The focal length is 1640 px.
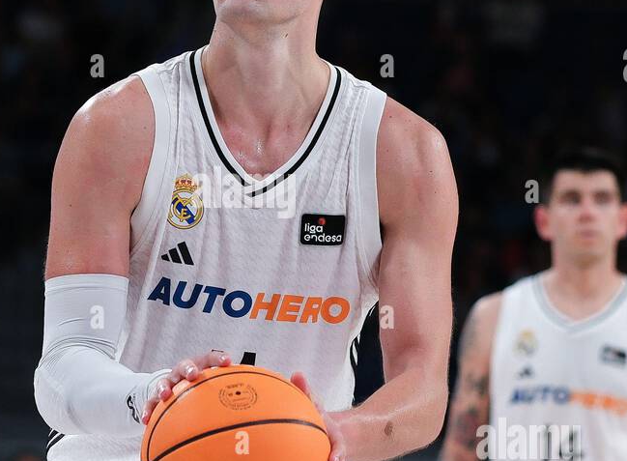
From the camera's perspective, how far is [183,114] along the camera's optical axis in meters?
3.91

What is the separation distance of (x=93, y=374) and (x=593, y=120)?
31.7 ft

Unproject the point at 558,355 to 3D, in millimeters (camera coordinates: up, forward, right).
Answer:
(-486, 6455, 956)

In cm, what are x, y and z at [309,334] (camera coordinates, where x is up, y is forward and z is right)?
(-25, 389, -1)

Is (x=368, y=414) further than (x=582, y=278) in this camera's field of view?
No

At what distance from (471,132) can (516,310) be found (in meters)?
5.56

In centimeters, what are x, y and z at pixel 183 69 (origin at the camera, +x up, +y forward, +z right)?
(39, 400, -32)

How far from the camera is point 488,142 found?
39.3 feet

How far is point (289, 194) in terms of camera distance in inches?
153

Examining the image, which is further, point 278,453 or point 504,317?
point 504,317

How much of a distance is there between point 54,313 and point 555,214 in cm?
329

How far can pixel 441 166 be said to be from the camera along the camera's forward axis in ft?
12.9

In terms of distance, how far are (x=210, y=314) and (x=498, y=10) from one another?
32.9 feet

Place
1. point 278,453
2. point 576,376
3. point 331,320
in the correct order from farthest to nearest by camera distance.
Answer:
point 576,376 > point 331,320 > point 278,453

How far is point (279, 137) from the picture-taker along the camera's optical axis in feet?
13.0

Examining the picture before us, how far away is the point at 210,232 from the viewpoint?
3831 mm

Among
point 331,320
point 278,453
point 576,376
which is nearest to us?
point 278,453

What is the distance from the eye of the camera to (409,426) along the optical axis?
366 cm

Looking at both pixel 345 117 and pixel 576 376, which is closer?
pixel 345 117

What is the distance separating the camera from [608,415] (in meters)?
6.39

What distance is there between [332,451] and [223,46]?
1104 millimetres

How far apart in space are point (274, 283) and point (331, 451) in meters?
0.58

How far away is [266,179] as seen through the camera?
12.8 ft
